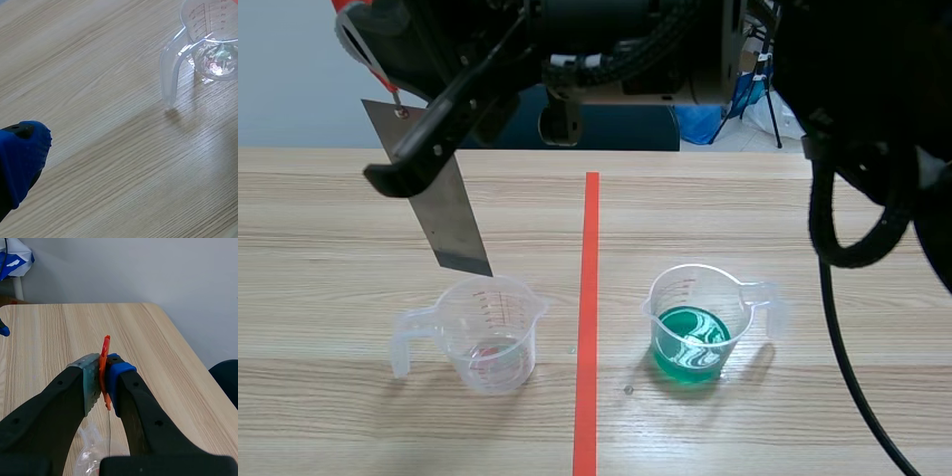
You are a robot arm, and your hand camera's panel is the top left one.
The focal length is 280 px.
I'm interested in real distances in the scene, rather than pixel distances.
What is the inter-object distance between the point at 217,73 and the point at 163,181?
0.459ft

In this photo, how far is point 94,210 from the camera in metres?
0.31

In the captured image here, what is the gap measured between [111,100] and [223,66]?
5.75 inches

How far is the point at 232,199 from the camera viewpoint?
0.874 ft

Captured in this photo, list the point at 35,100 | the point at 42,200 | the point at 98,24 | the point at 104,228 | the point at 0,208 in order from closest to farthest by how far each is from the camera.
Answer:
the point at 0,208, the point at 104,228, the point at 42,200, the point at 35,100, the point at 98,24

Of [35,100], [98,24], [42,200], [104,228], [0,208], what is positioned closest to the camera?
[0,208]

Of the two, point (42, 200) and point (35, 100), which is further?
point (35, 100)

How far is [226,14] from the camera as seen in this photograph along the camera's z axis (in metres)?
0.33

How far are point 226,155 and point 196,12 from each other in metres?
0.17

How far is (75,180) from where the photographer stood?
33.1cm

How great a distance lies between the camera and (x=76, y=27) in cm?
46.2

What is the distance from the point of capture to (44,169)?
0.35 meters

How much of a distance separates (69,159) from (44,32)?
0.805 feet

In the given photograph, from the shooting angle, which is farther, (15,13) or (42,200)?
(15,13)

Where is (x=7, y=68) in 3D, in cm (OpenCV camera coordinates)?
(-17.9, -8.2, 46.5)

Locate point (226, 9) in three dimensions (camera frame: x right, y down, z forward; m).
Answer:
(0.127, -0.129, 0.322)

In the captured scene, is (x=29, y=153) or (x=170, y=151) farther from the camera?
(x=170, y=151)

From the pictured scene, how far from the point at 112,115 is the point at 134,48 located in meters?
0.11

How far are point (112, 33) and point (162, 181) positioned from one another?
0.25 m

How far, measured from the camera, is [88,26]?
0.46 metres

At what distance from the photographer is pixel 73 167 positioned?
34.0 centimetres

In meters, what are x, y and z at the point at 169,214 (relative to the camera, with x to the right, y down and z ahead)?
(0.052, 0.096, 0.279)

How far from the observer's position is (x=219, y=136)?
0.988 ft
